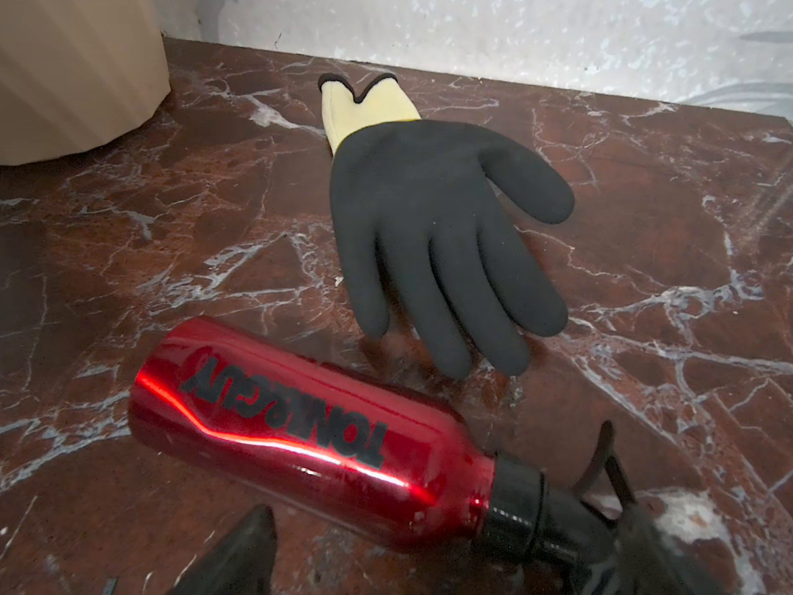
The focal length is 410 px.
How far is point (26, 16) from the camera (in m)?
0.205
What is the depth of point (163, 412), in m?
0.131
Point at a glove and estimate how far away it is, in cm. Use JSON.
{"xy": [417, 214], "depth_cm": 20.9}
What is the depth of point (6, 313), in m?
0.194
